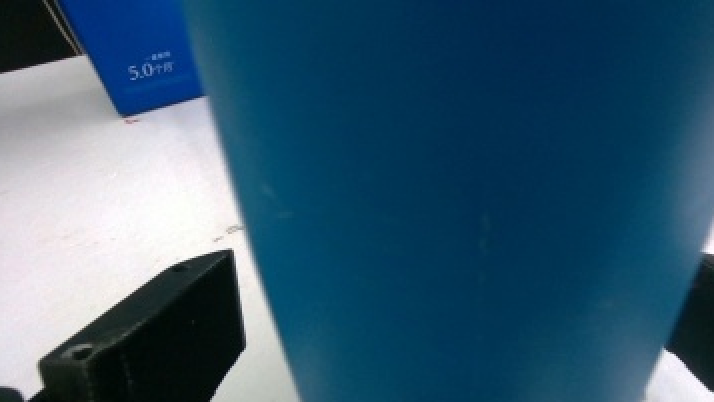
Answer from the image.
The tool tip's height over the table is 61 mm.
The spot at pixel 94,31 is 63 mm above the table.
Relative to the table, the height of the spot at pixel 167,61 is 34 mm.
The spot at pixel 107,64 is 41 mm above the table.
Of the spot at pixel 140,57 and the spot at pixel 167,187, the spot at pixel 140,57 is higher.
